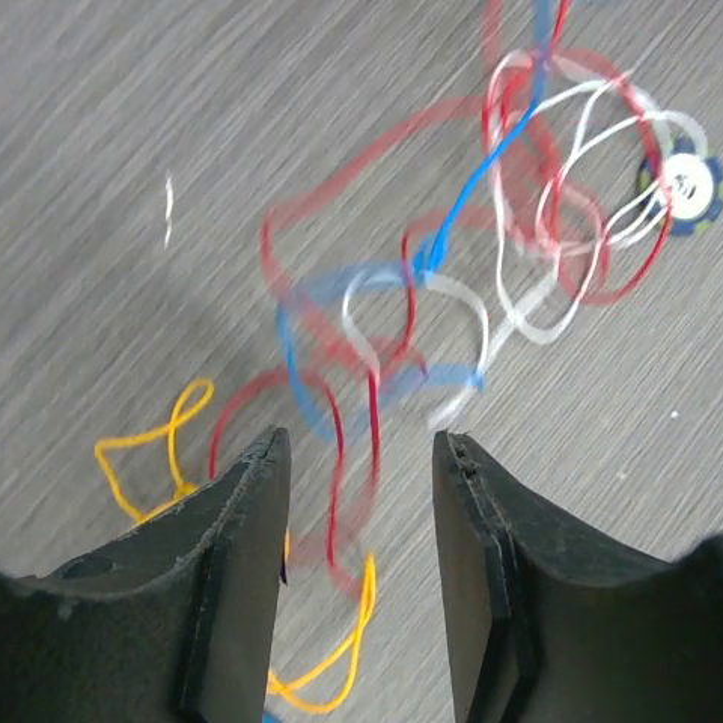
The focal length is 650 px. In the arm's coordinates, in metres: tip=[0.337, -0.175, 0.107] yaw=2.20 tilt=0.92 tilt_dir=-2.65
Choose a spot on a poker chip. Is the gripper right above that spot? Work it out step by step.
Poker chip: at (695, 173)
Spot straight below the gripper: (328, 420)
Gap right in the picture ≈ 0.151 m
Gap up in the picture ≈ 0.100 m
Picture right, in the arm's axes = (cos(yaw), sin(yaw)) = (cos(2.20), sin(2.20)) = (-0.589, 0.808)
Picture up, in the arm's axes = (-sin(yaw), cos(yaw)) = (-0.808, -0.589)
Move = gap right × picture right + gap up × picture up = 0.151 × (-0.589, 0.808) + 0.100 × (-0.808, -0.589) = (-0.170, 0.063) m
Goal = tip + move = (0.337, -0.175) + (-0.170, 0.063) = (0.167, -0.112) m
Length of the move = √((-0.170)² + 0.063²) = 0.181 m
Lined up (within 0.02 m)? 0.181 ≥ 0.02, so no
